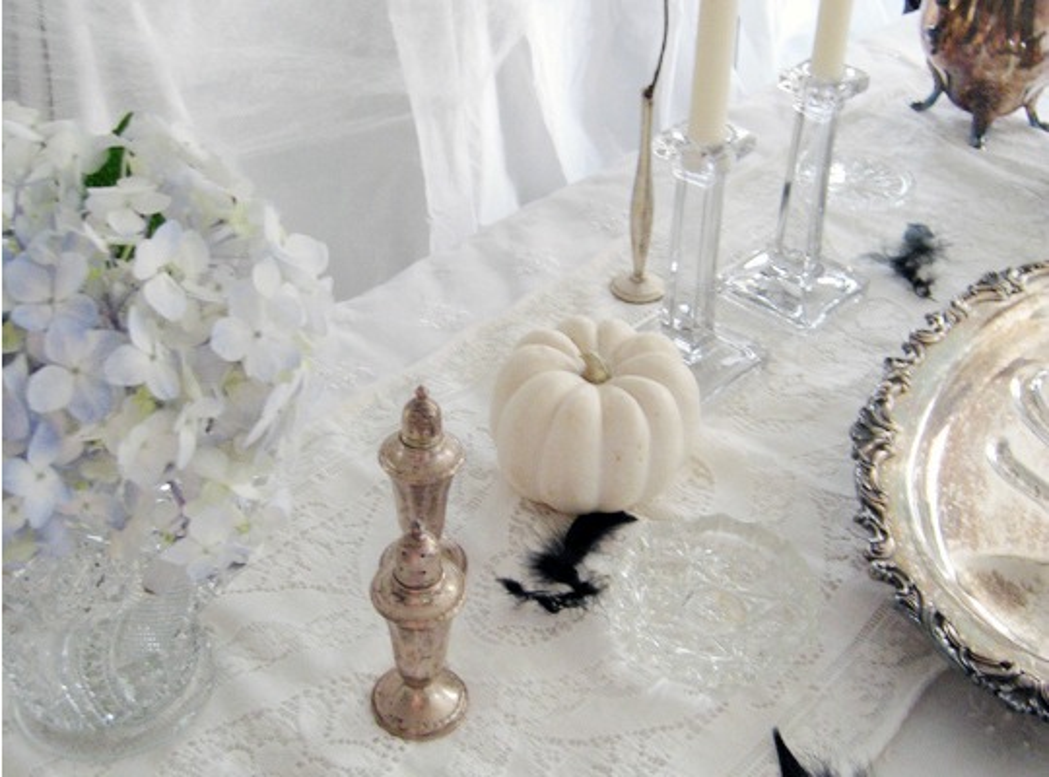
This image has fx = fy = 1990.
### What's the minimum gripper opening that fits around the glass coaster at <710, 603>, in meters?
My estimate is 0.104 meters.

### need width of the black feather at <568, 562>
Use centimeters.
Best guess: 3.7 centimeters.

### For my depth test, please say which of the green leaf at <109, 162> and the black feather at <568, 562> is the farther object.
The black feather lies farther out.

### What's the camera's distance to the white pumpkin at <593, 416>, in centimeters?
About 100.0 centimeters from the camera.

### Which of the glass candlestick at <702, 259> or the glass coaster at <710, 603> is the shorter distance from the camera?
The glass coaster is in front.

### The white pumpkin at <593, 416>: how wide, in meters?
My estimate is 0.106 meters.

